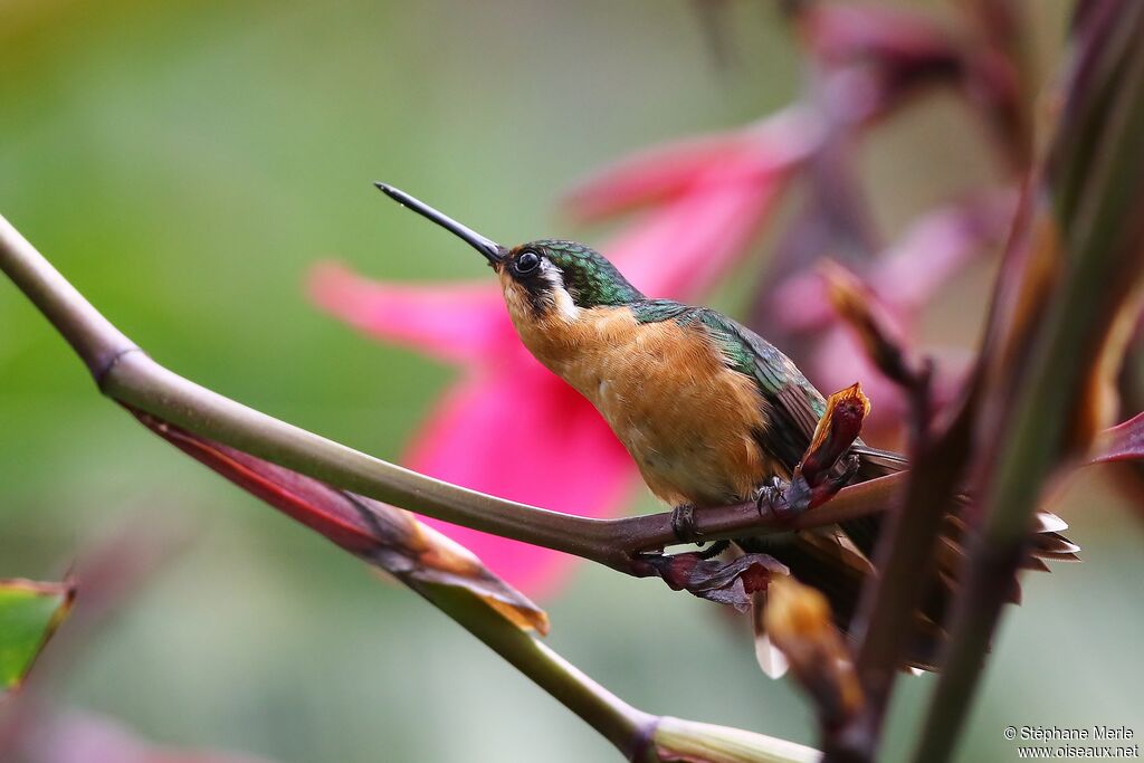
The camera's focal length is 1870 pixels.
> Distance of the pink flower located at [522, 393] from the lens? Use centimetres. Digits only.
31.7
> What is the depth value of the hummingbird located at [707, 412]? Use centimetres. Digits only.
25.8
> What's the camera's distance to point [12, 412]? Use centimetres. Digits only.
42.6
